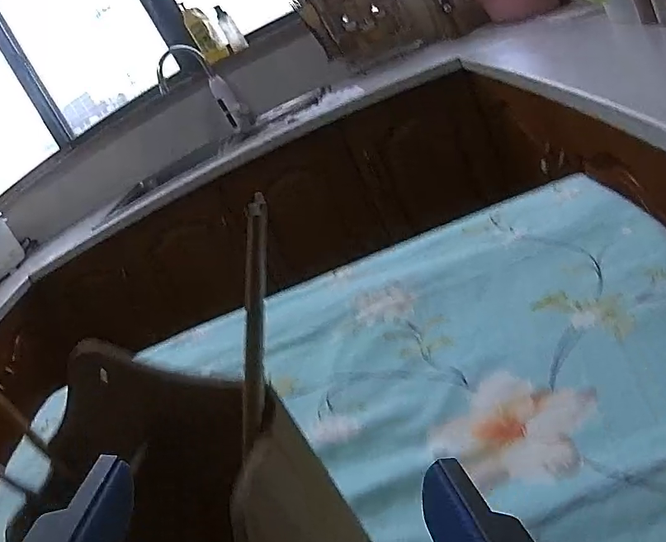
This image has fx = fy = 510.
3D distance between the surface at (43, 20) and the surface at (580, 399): 2.04 metres
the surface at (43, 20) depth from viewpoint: 1.53 metres
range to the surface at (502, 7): 1.26 metres
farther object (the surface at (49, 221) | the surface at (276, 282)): the surface at (49, 221)
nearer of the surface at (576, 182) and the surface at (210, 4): the surface at (576, 182)
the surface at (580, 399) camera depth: 0.27 metres
